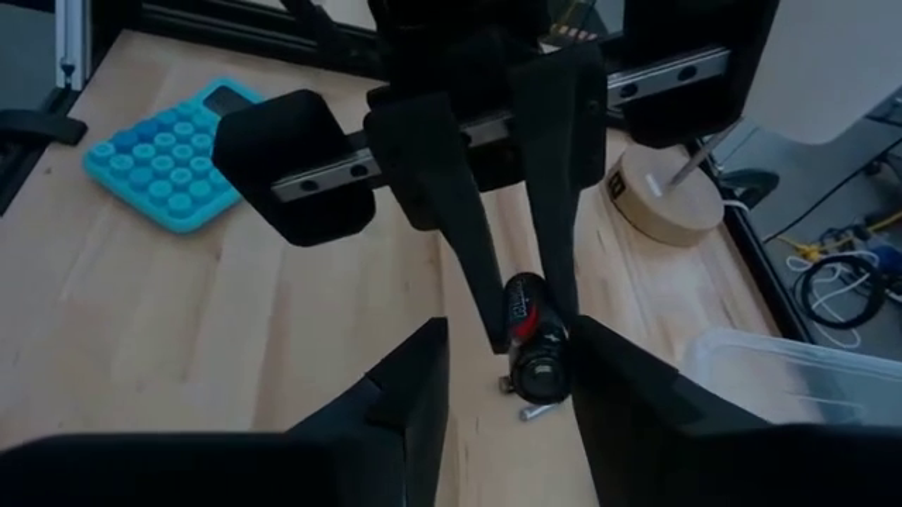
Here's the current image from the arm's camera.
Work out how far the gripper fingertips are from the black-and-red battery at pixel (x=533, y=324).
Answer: 9 millimeters
